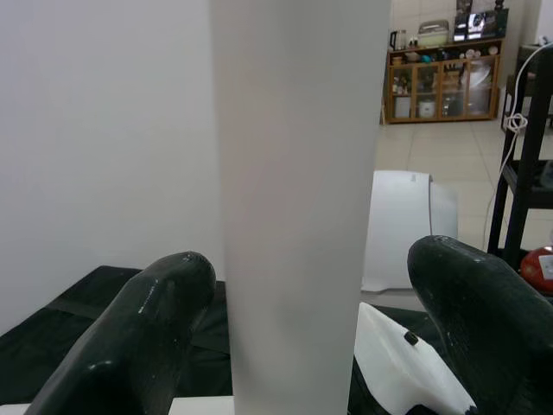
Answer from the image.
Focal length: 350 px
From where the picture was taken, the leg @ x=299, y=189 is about 7.4 cm away.
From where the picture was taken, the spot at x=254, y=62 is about 6.6 cm away.
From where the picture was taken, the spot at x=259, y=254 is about 8.0 cm away.
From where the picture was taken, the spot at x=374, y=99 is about 7.0 cm away.
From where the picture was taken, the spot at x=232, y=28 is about 6.5 cm away.
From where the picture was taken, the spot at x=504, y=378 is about 6.5 cm away.
